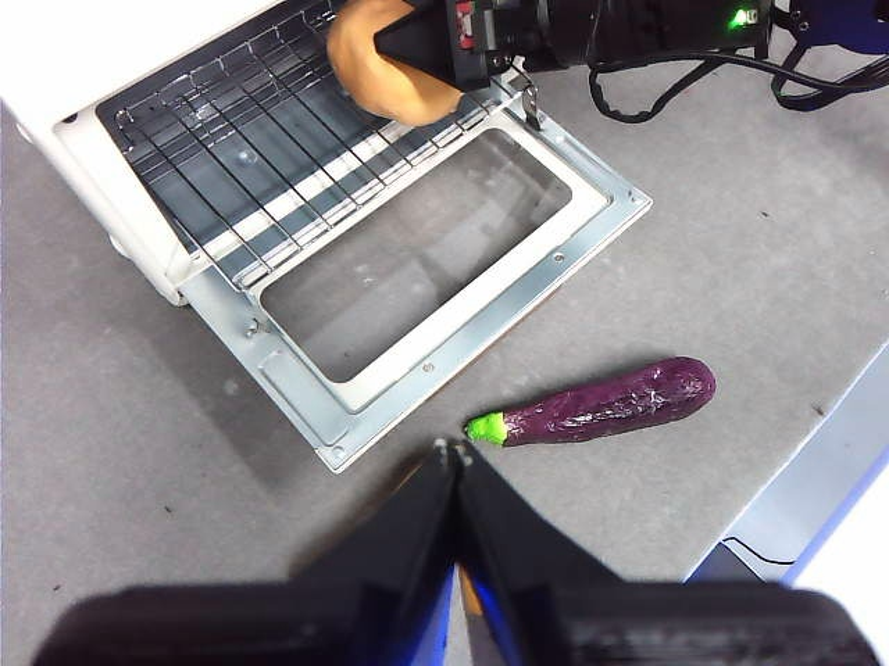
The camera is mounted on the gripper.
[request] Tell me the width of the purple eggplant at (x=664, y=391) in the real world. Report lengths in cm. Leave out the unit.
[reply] 3.3
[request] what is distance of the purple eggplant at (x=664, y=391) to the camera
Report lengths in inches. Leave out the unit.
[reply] 15.8
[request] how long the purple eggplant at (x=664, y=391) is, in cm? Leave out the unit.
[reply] 15.0
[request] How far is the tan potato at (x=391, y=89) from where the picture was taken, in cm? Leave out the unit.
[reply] 38.5
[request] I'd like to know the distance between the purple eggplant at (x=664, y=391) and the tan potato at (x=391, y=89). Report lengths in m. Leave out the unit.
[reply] 0.254
